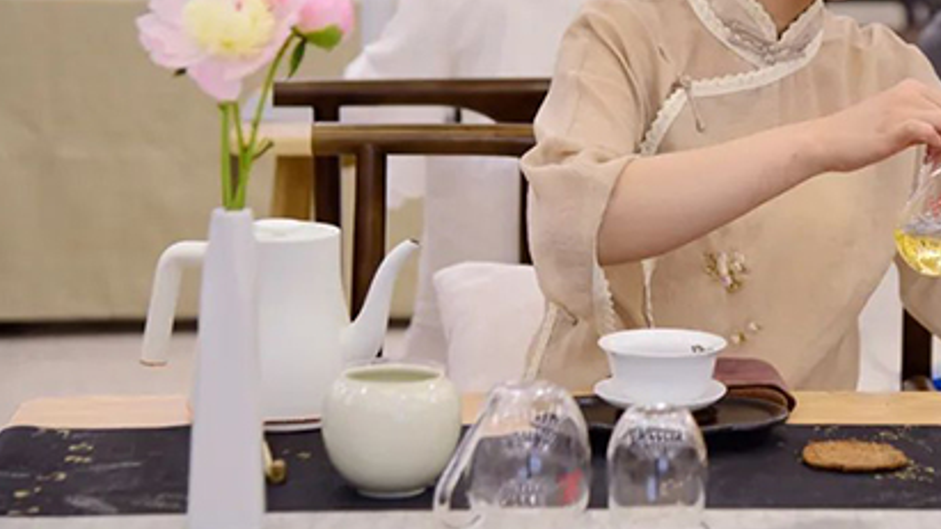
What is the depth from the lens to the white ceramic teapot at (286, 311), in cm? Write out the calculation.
Edge pixels: (150, 294), (385, 338)
True size parallel to the image plane ≈ 17.9 cm
Size in pixels = sqrt((385 - 150)^2 + (338 - 294)^2) = 239 px
Focal length ≈ 3080 px
Distance = focal length * true size / size in pixels = 3080 * 17.9 / 239 = 230.7 cm
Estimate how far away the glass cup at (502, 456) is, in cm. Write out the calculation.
Edge pixels: (435, 486), (590, 486)
True size parallel to the image plane ≈ 10.5 cm
Size in pixels = 590 - 435 = 155 px
Distance = focal length * true size / size in pixels = 3080 * 10.5 / 155 = 208.6 cm
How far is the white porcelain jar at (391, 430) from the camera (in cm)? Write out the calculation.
Edge pixels: (320, 426), (462, 426)
True size parallel to the image plane ≈ 9.9 cm
Size in pixels = 462 - 320 = 142 px
Distance = focal length * true size / size in pixels = 3080 * 9.9 / 142 = 214.7 cm
